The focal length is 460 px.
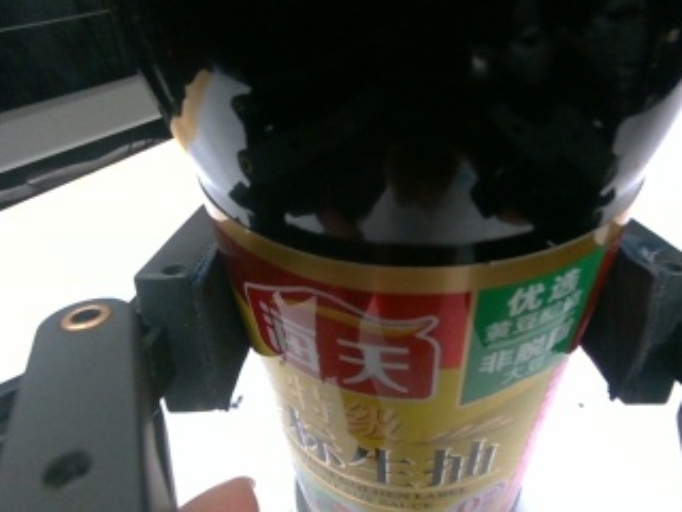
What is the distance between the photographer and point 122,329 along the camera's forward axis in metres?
0.075

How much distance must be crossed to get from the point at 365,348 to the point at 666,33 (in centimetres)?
5.3

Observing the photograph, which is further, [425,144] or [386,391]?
[386,391]

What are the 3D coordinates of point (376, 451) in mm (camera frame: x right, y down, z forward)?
(7, 36, 86)

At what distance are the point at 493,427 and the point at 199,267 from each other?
2.34 inches

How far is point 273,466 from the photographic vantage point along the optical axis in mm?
224

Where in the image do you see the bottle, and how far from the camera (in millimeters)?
[397, 374], 72 millimeters

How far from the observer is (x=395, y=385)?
0.241 ft

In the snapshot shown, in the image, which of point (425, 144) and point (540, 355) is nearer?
point (425, 144)

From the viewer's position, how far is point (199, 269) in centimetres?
8.1

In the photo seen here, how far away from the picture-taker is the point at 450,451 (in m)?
0.084

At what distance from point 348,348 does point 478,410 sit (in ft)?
0.087

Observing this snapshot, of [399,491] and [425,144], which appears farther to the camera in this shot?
[399,491]

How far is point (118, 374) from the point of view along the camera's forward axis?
0.066 metres

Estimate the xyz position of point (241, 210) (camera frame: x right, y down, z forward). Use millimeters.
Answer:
(-13, -6, 63)

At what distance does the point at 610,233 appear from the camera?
0.063 metres

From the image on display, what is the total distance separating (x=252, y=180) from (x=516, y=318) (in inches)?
1.64

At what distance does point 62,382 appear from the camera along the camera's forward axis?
0.065 m
